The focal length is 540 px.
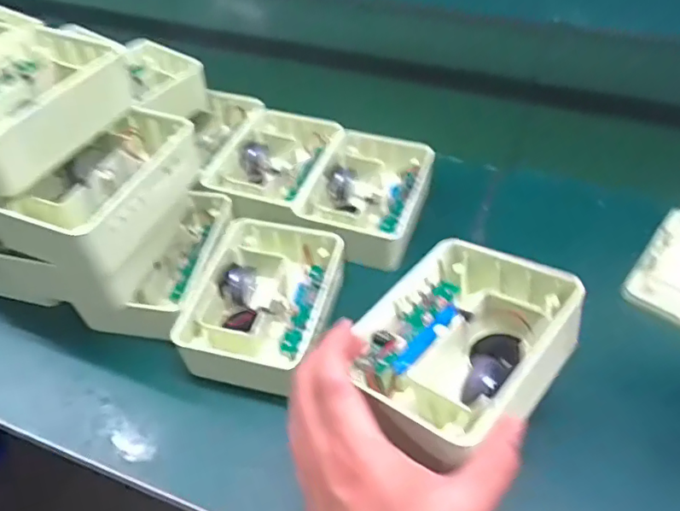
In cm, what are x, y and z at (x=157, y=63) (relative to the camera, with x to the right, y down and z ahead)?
(-21.4, -22.5, 63.2)

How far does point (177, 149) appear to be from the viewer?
428 mm

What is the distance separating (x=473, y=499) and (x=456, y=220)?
13.46 inches

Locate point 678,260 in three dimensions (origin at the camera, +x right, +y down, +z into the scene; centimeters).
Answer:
(35.7, 0.5, 56.7)

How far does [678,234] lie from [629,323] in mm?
146

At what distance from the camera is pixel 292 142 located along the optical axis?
607 millimetres

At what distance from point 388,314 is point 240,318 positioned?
0.154 metres

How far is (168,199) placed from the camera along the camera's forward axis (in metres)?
0.441

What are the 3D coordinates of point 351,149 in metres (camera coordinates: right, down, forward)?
(0.012, -0.115, 0.584)

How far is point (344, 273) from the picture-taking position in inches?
20.18

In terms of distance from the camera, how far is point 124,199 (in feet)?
1.282

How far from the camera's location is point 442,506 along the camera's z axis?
264mm

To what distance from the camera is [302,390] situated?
0.293 m

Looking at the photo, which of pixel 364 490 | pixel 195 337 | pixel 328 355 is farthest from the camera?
pixel 195 337

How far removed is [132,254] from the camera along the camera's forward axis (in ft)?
1.357

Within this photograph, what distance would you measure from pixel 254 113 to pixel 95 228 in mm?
300

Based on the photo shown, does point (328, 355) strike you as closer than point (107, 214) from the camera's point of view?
Yes

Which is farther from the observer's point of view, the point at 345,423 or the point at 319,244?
the point at 319,244

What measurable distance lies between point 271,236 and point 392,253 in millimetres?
115

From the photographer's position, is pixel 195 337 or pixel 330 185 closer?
pixel 195 337

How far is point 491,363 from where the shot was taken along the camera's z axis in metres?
0.320

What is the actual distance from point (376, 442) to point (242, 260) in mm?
263

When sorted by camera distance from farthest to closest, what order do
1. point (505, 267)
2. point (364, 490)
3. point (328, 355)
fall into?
point (505, 267), point (328, 355), point (364, 490)
